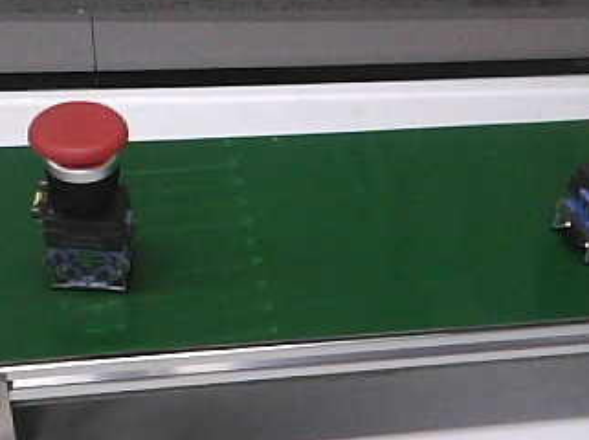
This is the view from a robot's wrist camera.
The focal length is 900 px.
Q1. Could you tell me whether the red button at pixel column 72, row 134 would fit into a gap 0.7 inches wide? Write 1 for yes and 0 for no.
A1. 0

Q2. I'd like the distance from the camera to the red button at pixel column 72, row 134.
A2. Approx. 13.6 inches.

